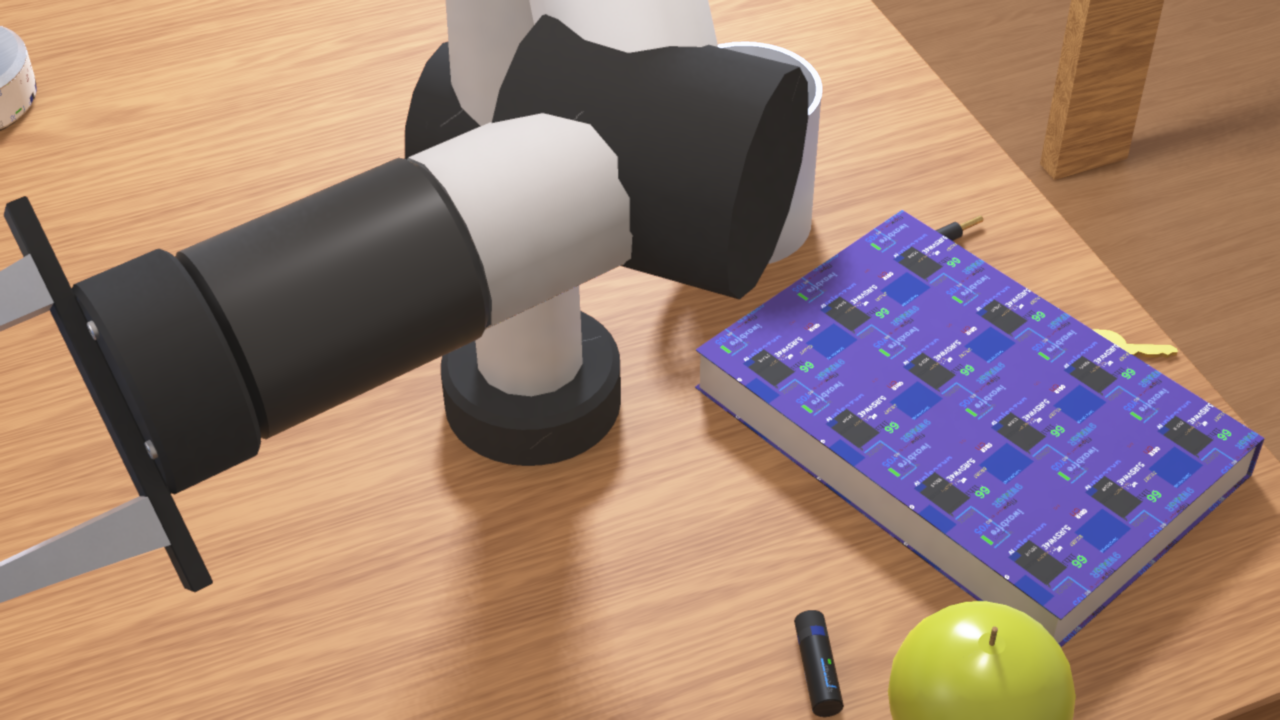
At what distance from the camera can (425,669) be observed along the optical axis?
2.793 ft

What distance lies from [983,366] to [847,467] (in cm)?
9.7

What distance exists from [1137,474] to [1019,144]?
1.778m

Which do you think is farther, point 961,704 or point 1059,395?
point 1059,395

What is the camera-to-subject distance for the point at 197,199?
1.086 meters

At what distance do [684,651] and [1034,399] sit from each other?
223 millimetres

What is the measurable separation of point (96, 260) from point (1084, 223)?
170.8cm

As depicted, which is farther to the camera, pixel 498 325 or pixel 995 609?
pixel 498 325

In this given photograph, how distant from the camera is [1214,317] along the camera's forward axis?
2.363 m

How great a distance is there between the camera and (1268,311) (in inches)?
93.29

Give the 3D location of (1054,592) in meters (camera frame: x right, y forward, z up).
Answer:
(0.189, 0.844, -0.106)

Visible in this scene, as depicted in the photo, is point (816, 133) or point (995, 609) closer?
point (995, 609)

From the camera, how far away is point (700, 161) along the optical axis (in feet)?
1.690

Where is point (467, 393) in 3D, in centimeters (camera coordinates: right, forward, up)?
(-8.6, 92.6, -1.7)

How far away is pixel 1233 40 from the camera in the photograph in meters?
2.781

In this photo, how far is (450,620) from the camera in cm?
87.1

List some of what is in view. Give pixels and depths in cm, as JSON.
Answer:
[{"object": "book", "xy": [978, 423], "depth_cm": 91.8}]

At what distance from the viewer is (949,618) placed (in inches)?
30.98
